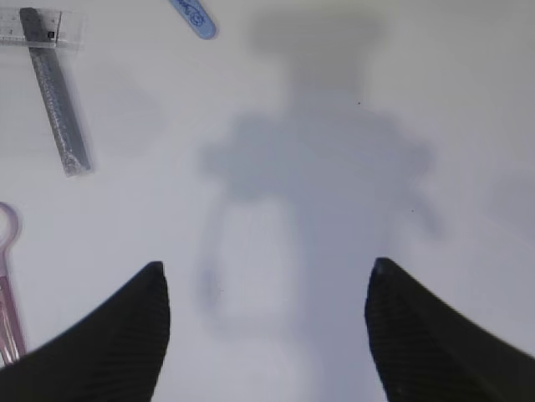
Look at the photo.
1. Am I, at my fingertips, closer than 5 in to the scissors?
Nope.
